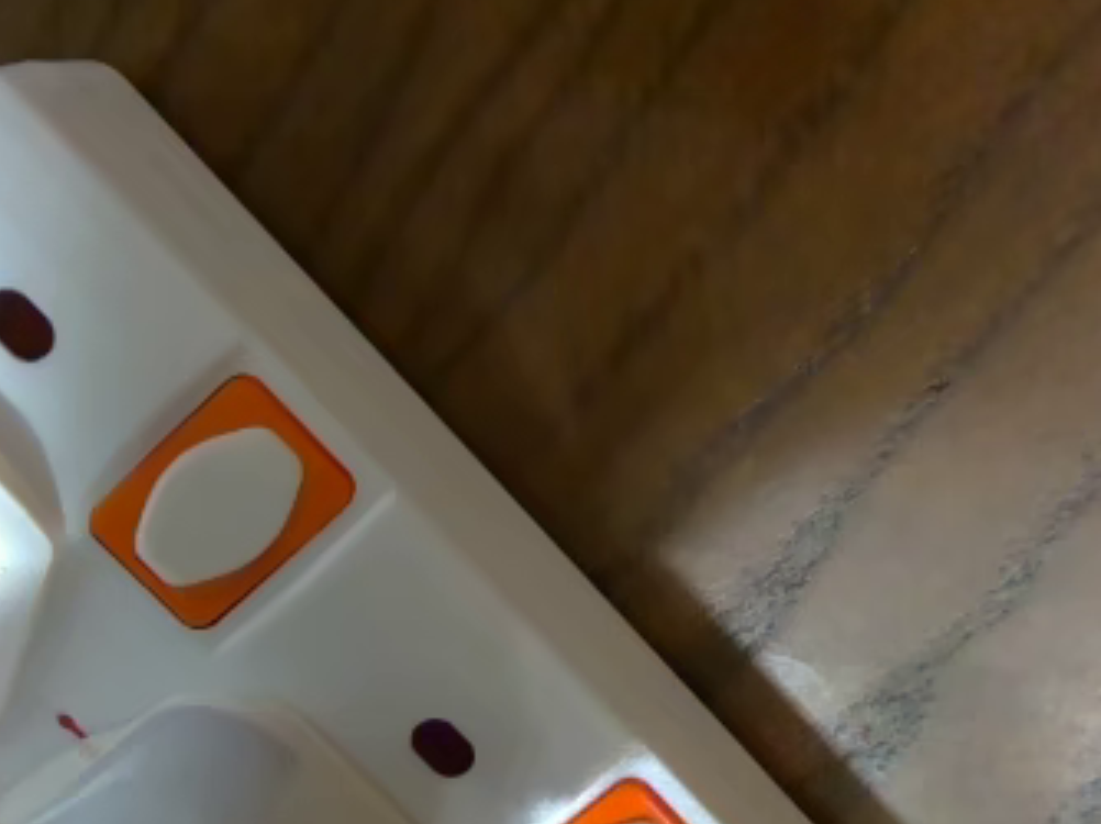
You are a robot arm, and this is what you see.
Q: Not the length, the width: how wide is the orange switch at <242, 486>?
A: 2.2 cm.
Q: Looking at this photo, what's the depth of the orange switch at <242, 486>?
A: 10.0 cm.
